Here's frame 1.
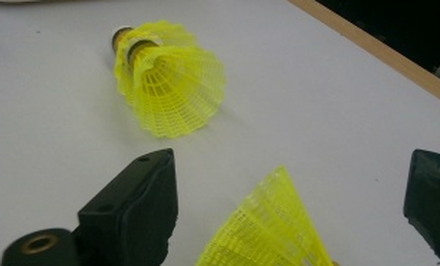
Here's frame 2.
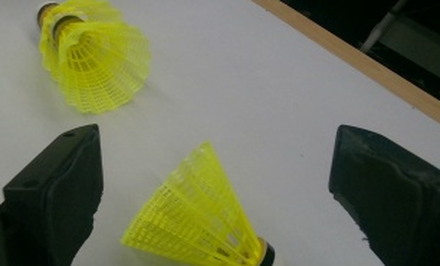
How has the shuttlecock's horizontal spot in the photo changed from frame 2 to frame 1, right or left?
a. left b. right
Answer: b
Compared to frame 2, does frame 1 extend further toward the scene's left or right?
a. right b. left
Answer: b
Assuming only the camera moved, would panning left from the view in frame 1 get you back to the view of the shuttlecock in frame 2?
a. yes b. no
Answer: b
